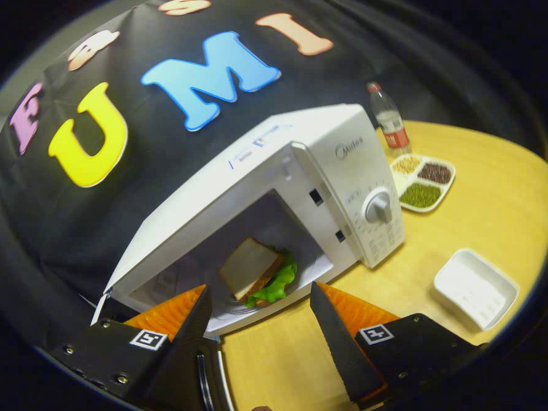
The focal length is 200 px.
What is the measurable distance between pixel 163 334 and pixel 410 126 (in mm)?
739

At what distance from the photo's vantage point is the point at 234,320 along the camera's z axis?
286 mm

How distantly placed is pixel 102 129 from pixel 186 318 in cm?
63.2

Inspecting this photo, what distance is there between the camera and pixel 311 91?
531 mm

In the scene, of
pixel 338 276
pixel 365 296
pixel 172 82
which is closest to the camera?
pixel 365 296

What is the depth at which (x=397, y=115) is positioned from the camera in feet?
1.102

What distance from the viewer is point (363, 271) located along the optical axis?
283mm

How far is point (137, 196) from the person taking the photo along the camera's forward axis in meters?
0.487

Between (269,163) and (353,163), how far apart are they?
7.8 centimetres

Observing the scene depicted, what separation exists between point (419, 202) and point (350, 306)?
0.295m

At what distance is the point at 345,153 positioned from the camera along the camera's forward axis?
16.2 centimetres

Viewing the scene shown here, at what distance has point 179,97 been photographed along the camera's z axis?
43.8 cm

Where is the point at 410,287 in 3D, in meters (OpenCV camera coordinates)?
(0.200, 0.132, 0.209)

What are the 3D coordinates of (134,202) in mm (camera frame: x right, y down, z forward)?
(-420, -10, 488)

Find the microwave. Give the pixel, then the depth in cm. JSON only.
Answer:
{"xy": [292, 159], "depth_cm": 17.3}

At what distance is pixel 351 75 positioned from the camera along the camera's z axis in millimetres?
526

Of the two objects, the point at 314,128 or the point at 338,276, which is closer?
the point at 314,128

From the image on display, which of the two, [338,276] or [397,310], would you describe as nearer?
[397,310]
